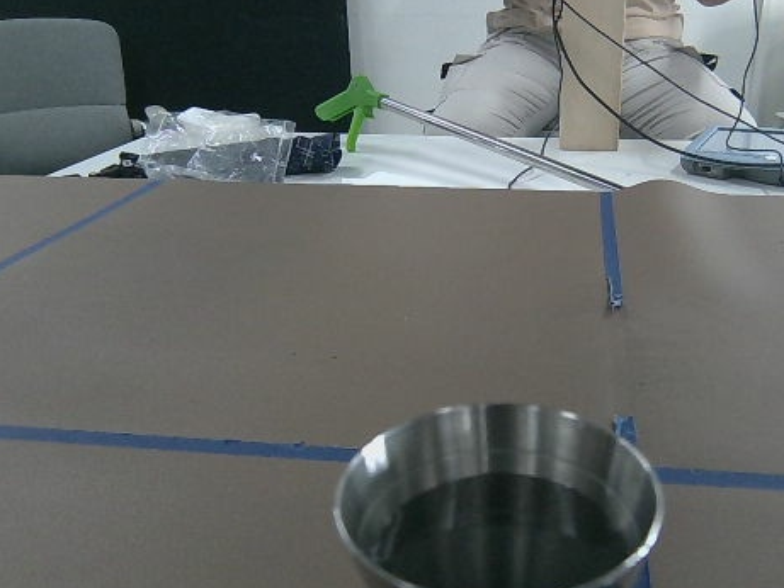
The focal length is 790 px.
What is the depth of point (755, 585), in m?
0.256
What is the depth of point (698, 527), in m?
0.282
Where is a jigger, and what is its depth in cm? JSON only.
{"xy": [499, 524], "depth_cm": 13.1}
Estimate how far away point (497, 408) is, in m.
0.132
